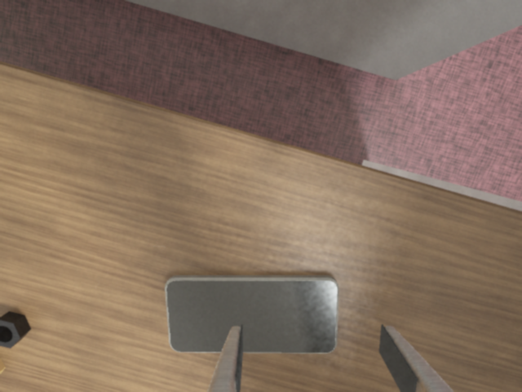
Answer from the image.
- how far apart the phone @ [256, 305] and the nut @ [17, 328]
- Around 21.2 cm
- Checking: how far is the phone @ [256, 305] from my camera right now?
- Around 26.8 cm
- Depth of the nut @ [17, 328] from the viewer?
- Around 27.5 cm
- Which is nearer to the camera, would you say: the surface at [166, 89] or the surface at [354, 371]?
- The surface at [354, 371]
